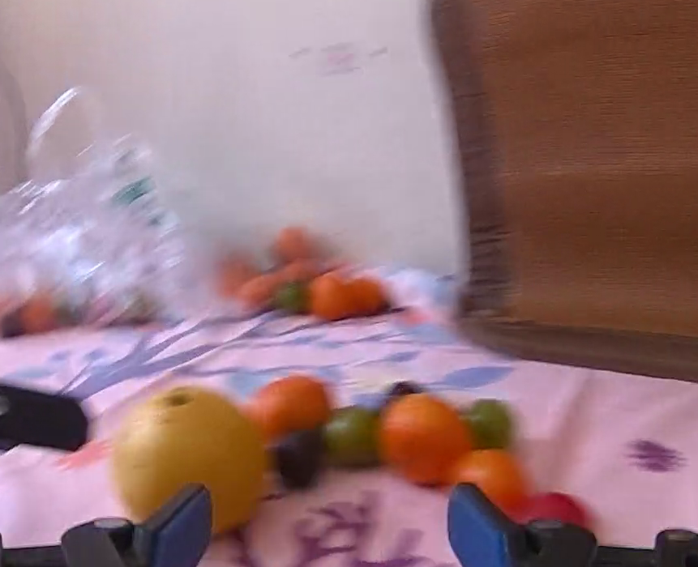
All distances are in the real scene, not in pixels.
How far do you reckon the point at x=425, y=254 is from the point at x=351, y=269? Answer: 74 millimeters.
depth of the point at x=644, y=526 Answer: 203 millimeters.
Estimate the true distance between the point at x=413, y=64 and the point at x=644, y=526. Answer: 403 millimeters.
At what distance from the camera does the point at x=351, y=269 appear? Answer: 566 millimeters.
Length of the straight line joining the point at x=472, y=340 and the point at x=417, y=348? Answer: 45 millimeters.
